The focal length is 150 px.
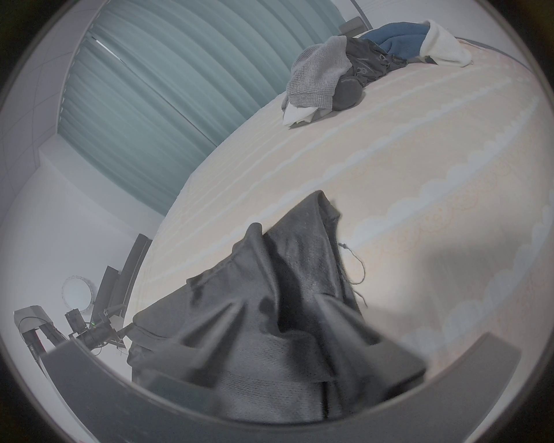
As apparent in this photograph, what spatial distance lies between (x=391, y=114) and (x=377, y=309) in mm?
206

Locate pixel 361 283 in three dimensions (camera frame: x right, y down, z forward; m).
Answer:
(0.051, 0.037, 0.080)

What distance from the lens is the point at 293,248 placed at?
0.132 meters

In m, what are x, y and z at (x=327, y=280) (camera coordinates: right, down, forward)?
(0.037, 0.043, 0.102)

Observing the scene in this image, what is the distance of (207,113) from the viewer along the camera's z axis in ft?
3.758

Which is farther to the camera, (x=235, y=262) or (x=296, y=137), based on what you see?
(x=296, y=137)

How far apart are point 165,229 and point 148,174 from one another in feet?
5.108

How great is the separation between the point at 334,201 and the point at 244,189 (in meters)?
0.168

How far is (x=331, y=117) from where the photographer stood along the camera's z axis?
0.207 meters

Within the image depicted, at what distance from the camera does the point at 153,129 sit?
1147 mm

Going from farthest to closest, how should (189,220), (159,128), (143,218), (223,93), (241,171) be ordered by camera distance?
1. (143,218)
2. (159,128)
3. (223,93)
4. (189,220)
5. (241,171)

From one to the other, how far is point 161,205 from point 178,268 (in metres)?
2.336

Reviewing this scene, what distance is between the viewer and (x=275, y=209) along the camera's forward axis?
0.167 meters

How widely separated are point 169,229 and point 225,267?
53.5 cm

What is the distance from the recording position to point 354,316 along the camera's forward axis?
7.6 centimetres

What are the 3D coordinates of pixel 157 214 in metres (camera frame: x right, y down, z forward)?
(-1.976, -0.125, 2.065)

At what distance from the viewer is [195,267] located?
21.8cm

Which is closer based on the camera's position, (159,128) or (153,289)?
(153,289)

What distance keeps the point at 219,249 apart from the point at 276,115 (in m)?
0.470

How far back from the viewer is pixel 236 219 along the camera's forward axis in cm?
21.3

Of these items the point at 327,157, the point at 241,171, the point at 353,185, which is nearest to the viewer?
the point at 353,185

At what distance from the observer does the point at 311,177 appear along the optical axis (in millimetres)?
159

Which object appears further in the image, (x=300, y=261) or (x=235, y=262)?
(x=235, y=262)
